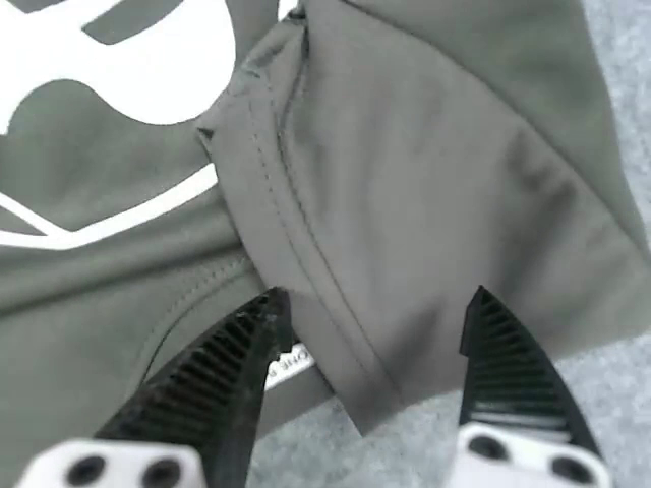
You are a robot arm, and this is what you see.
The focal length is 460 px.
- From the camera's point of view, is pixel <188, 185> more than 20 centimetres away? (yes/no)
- No.
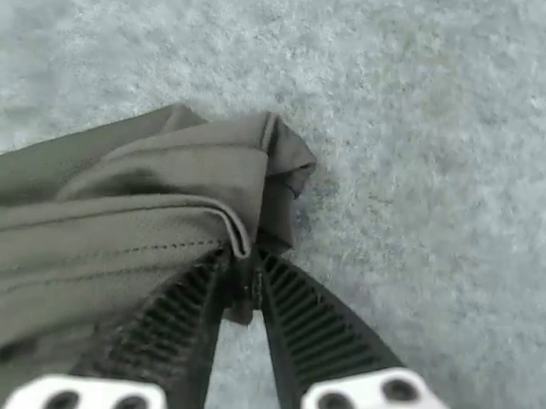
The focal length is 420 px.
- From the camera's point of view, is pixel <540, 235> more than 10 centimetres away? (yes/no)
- Yes.
